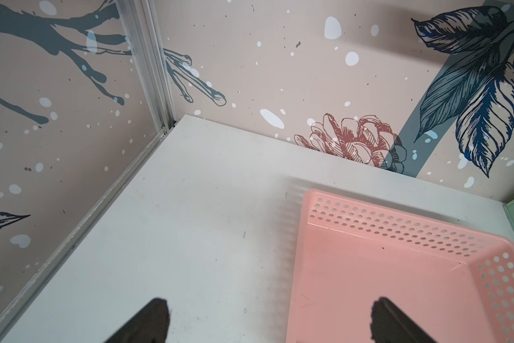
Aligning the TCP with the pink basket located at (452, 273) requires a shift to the right.
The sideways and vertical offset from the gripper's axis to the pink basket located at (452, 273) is 32 cm right and 22 cm down.
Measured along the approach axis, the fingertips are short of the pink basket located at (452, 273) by 21 cm.
